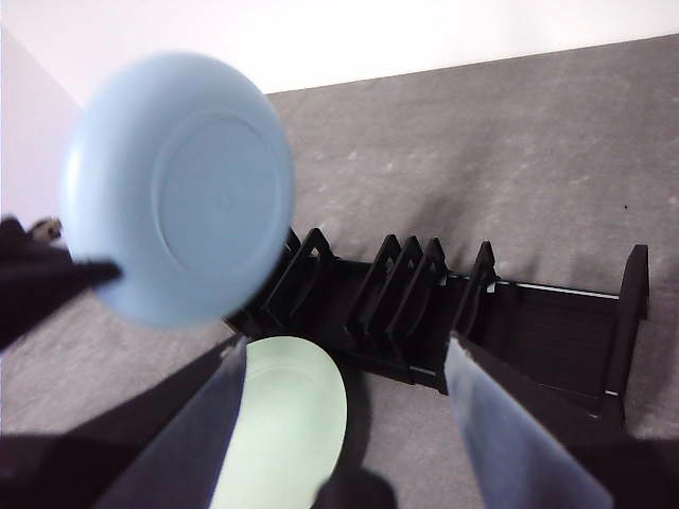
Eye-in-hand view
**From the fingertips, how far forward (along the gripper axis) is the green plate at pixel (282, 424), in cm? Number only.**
25.2

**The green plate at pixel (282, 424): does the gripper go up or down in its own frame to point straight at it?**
down

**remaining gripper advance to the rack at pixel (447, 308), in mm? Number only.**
283

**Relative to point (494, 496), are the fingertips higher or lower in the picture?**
higher

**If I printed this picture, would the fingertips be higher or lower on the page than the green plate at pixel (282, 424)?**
higher

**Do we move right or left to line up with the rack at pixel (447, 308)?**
right

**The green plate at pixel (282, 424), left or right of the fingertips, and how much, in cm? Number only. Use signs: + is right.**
-6.2

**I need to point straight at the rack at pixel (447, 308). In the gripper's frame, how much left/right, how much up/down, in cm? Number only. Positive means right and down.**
9.4, 13.8

